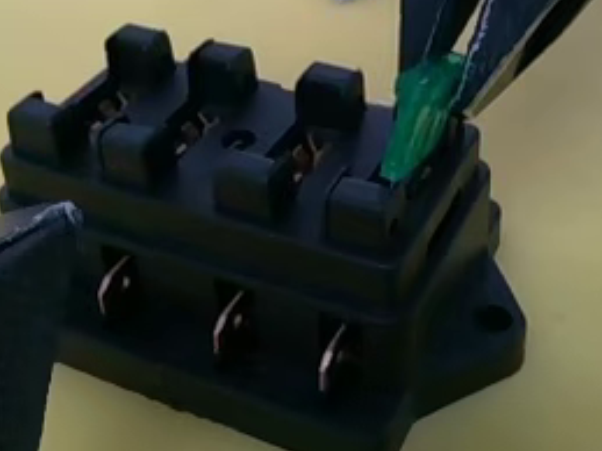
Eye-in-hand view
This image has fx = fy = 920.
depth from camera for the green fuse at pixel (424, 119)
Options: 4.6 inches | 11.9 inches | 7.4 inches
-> 4.6 inches
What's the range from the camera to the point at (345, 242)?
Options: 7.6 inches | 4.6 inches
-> 4.6 inches
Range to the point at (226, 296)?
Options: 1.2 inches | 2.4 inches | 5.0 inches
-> 5.0 inches
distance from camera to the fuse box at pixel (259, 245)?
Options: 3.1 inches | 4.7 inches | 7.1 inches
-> 4.7 inches
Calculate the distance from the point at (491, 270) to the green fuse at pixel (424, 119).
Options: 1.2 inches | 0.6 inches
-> 1.2 inches
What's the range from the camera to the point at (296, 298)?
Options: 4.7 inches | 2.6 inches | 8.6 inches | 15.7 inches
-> 4.7 inches
